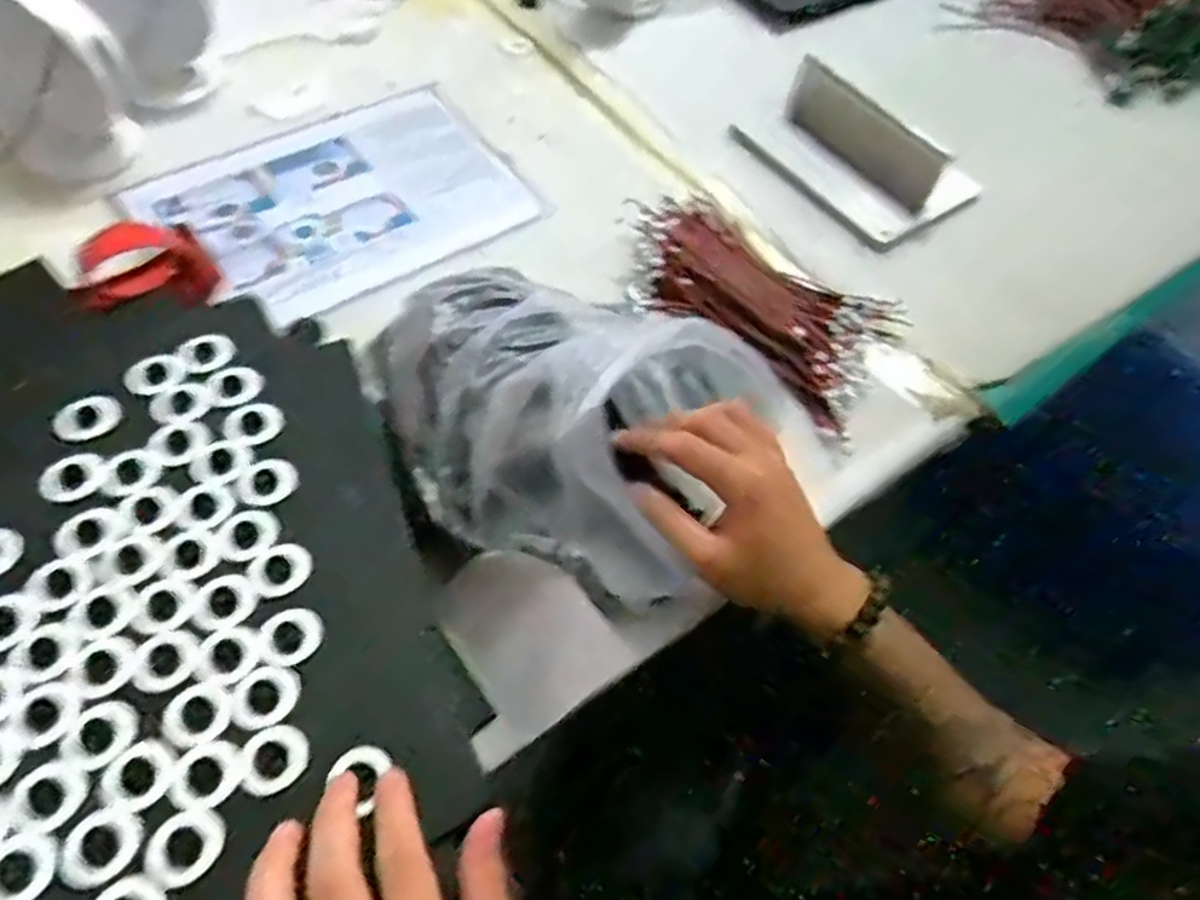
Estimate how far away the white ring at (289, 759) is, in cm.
35.3
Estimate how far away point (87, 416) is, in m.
0.446
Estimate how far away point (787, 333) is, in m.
0.610
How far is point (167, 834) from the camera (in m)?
0.335
